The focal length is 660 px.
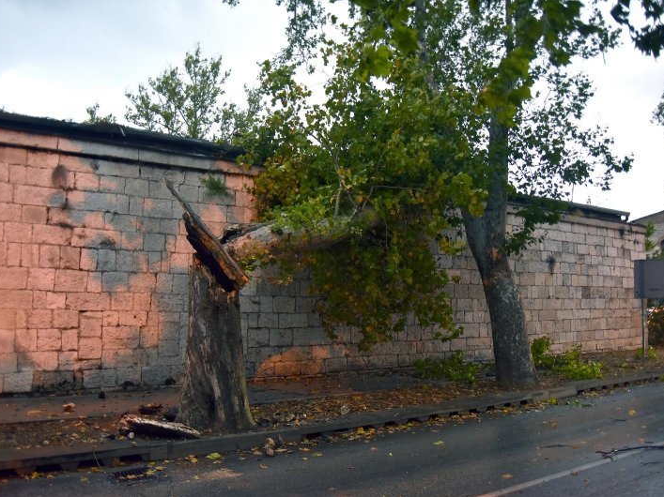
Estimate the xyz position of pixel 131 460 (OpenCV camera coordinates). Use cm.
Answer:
(-221, 234, 717)

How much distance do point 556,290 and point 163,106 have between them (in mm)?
18812

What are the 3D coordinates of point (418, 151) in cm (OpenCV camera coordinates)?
(138, -156, 1053)

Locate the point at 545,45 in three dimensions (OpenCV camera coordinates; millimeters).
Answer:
(1674, -1598, 5192)

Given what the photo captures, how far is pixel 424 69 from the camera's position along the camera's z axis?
11071mm

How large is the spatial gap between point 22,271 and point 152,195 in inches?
97.0

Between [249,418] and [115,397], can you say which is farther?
[115,397]

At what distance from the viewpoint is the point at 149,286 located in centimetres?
1104

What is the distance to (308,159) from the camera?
1128 centimetres

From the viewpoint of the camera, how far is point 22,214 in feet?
32.5

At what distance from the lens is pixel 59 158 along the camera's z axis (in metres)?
10.3

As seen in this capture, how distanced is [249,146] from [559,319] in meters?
11.0

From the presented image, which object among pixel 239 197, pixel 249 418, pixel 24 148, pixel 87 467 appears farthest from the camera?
pixel 239 197

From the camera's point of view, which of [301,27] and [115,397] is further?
[301,27]

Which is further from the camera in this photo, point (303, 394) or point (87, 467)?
point (303, 394)

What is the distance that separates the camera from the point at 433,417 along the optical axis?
1022 cm

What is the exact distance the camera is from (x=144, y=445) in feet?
23.8

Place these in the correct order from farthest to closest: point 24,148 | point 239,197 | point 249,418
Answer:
point 239,197
point 24,148
point 249,418

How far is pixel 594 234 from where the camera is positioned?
66.3ft

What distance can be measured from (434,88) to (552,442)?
21.8 feet

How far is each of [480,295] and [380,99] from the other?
7478mm

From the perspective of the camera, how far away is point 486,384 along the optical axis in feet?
42.9

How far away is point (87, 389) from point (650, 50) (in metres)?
8.92
